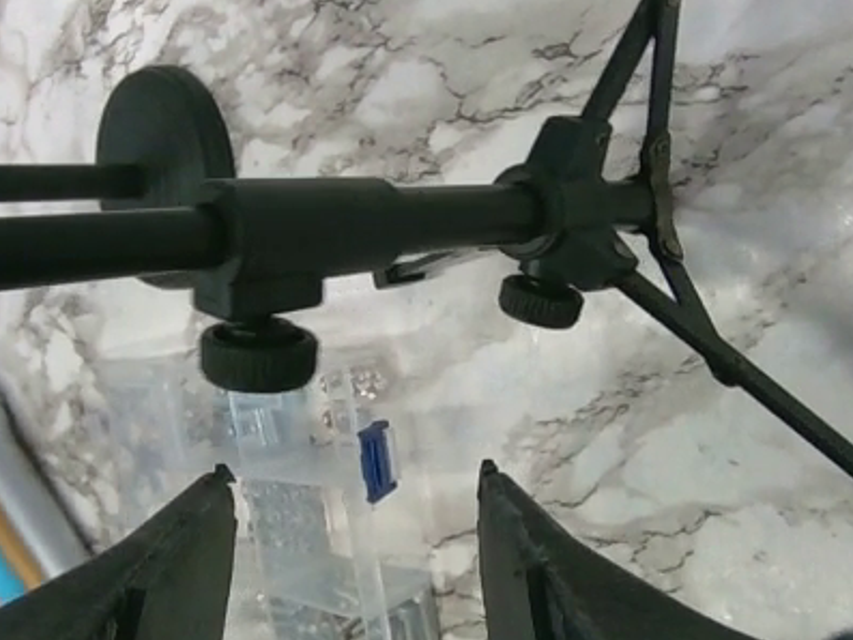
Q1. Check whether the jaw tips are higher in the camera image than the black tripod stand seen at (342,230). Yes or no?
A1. No

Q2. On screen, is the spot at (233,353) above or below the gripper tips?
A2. Above

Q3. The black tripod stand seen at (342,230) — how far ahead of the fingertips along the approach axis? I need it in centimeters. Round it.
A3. 3 cm

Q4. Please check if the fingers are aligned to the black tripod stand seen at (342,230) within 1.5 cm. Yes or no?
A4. No

